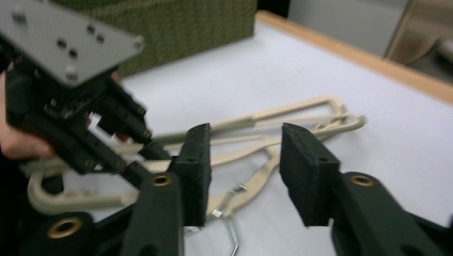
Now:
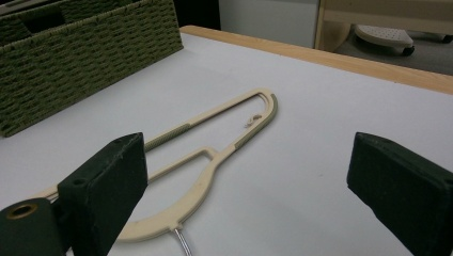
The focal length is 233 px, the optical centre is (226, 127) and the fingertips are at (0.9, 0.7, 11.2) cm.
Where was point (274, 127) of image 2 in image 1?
[338, 141]
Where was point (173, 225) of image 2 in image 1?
[227, 212]
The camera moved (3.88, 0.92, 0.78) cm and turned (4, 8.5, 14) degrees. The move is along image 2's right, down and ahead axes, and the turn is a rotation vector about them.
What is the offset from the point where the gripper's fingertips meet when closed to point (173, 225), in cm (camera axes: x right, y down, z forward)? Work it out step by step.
Same point in image 1: (227, 212)
Lens distortion: small
Without the rotation = (227, 212) rotated by (-4, -8.5, -14) degrees = (215, 233)
Shift in x = 215 − 173 = 42 px
Pixels from centre = 215 − 226 = -11 px
Depth = (focal length × move right − pixels from centre × move ahead) ÷ shift = (233 × 3.88 − (-11) × 0.78) ÷ 42 = (904.04 − (-8.58)) ÷ 42 = 912.62 ÷ 42 = 21.7 cm
Right of the camera = (x − centre x) × depth ÷ focal length = (173 − 226) × 21.7 ÷ 233 = -4.9 cm
Down from the camera = (y − centre y) × depth ÷ focal length = (225 − 127) × 21.7 ÷ 233 = 9.1 cm
Offset = (right, down, depth) − fingertips = (-4.9, 9.1, 21.7) − (0.9, 0.7, 11.2) = (-5.8, 8.4, 10.5) cm
Between the fingers? no
